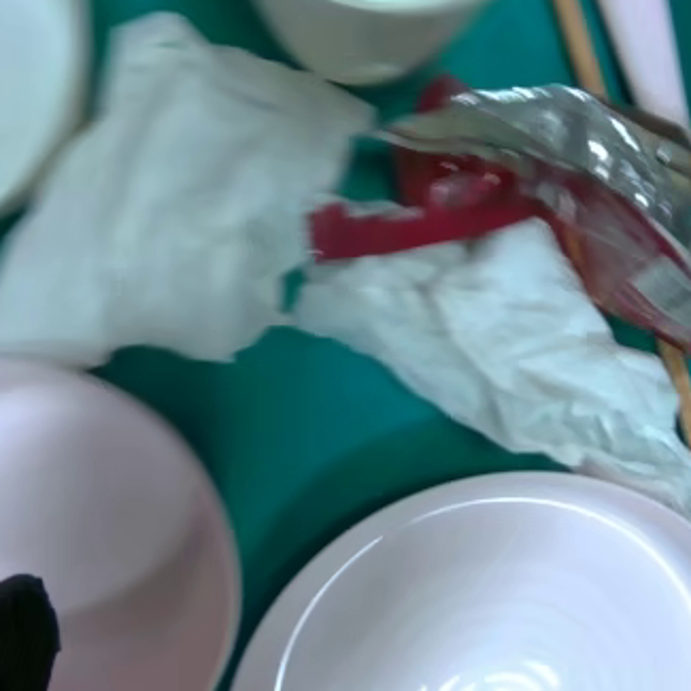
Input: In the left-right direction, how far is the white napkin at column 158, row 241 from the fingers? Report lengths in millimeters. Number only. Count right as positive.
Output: -60
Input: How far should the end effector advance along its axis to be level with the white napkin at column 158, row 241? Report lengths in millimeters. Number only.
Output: 111
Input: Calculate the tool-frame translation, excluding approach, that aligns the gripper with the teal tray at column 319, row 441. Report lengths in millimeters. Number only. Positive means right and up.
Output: -20, -47
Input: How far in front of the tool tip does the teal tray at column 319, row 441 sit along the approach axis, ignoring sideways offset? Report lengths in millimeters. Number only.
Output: 121
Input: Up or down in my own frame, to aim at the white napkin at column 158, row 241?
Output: up
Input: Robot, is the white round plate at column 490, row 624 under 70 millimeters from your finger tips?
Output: No.
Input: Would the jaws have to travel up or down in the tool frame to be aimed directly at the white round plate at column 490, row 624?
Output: down
